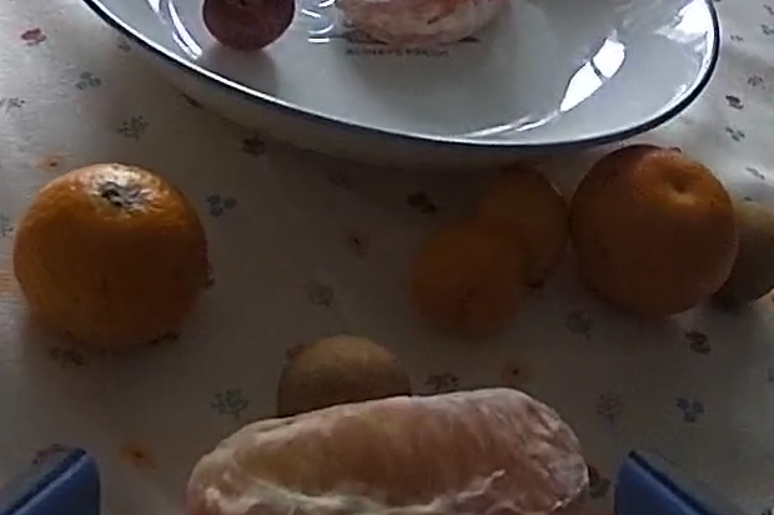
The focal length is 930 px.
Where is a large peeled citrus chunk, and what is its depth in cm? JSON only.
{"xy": [386, 504], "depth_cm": 15.6}
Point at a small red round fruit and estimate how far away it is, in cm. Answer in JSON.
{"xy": [249, 5], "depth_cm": 25.2}
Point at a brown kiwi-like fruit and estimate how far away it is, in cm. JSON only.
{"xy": [754, 252], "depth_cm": 23.1}
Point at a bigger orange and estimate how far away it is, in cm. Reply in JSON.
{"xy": [651, 227], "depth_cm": 20.9}
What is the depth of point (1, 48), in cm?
25.6
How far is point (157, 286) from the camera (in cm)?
18.1
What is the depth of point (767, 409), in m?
0.217
